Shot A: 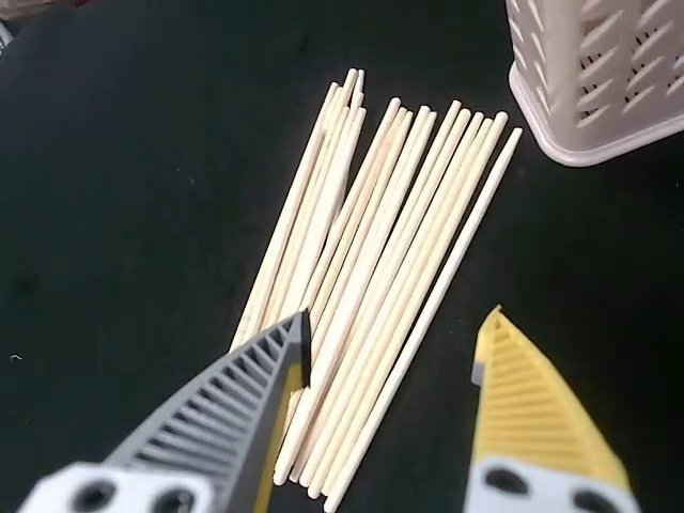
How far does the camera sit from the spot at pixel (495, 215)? Approx. 21.7 cm.
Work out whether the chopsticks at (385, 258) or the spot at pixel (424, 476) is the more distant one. The chopsticks at (385, 258).
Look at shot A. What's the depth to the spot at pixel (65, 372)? Approx. 29.1 cm.
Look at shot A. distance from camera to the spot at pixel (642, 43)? Approx. 16.0 cm.
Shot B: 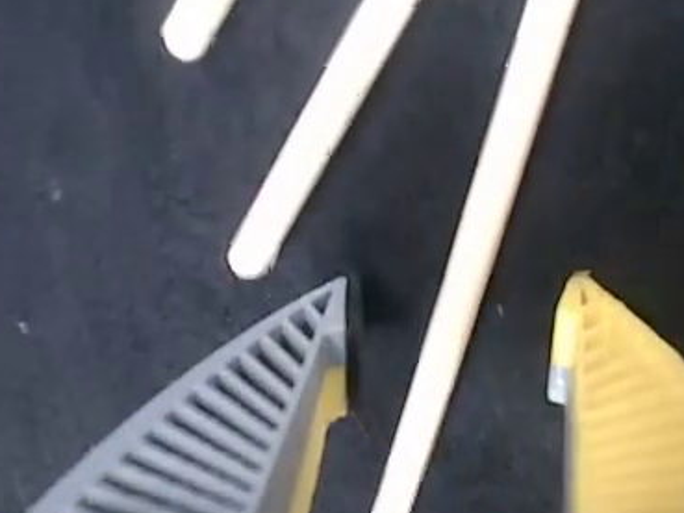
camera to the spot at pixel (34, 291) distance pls Approx. 13.8 cm.
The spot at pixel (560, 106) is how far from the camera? Approx. 11.3 cm.
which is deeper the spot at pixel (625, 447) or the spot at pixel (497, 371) The spot at pixel (497, 371).
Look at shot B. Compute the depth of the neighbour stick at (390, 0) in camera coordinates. Approx. 11.2 cm.
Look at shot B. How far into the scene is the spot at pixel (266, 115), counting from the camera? Approx. 12.0 cm.
